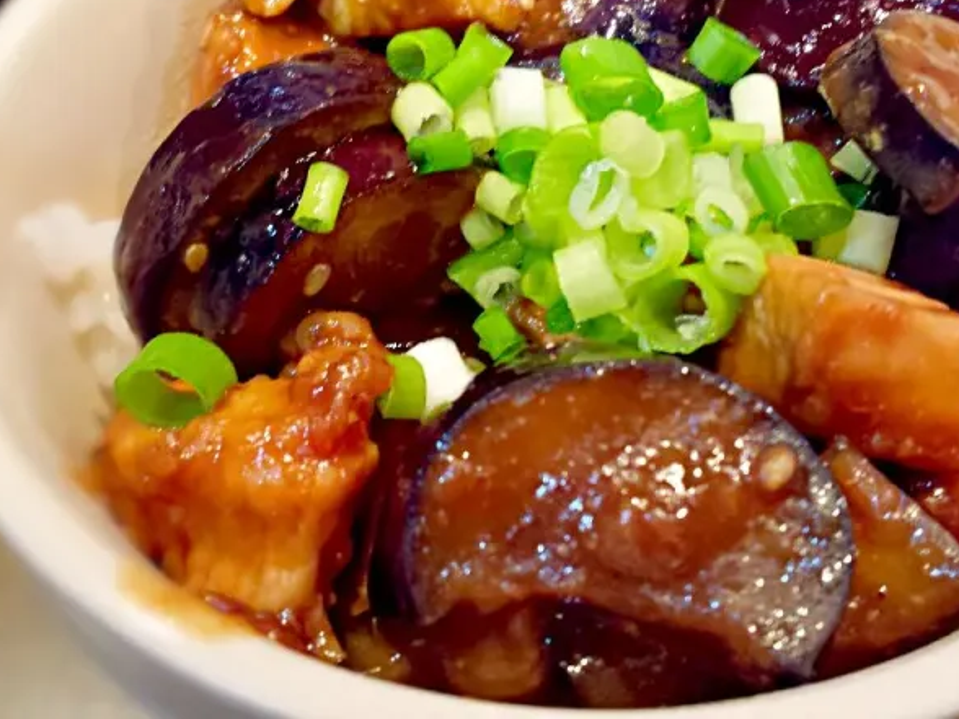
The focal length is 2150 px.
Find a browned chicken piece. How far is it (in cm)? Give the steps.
Location: (260, 483)
Opposite edges: (185, 584), (371, 330)
Span in the image = √((371 - 185)² + (584 - 330)²) = 315 px
Real span ≈ 3.0 cm
Distance from the camera = focal length × real span / span in the image = 2150 × 3.0 / 315 = 20.5 cm
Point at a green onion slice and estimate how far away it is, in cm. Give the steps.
Location: (167, 369)
Opposite edges: (116, 401), (229, 359)
Span in the image = √((229 - 116)² + (401 - 359)²) = 121 px
Real span ≈ 1.2 cm
Distance from the camera = focal length × real span / span in the image = 2150 × 1.2 / 121 = 21.3 cm
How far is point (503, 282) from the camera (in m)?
0.221
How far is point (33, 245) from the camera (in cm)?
22.9
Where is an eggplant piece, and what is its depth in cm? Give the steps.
Location: (630, 516)
Opposite edges: (418, 470), (848, 561)
Span in the image = √((848 - 418)² + (561 - 470)²) = 440 px
Real span ≈ 3.9 cm
Distance from the camera = focal length × real span / span in the image = 2150 × 3.9 / 440 = 19.1 cm
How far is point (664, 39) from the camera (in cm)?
23.9
